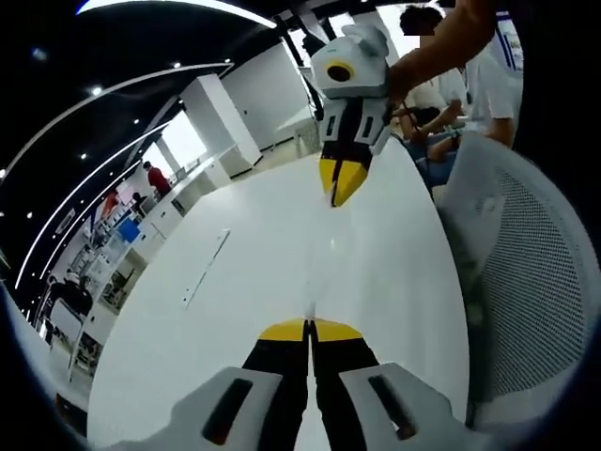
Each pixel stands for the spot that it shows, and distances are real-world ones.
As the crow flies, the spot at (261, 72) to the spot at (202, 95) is 1.58 metres.
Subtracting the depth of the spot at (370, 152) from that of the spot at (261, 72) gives 3.61 metres.
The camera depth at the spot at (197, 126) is 3.89 metres.
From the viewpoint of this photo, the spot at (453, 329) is 0.17 metres away.
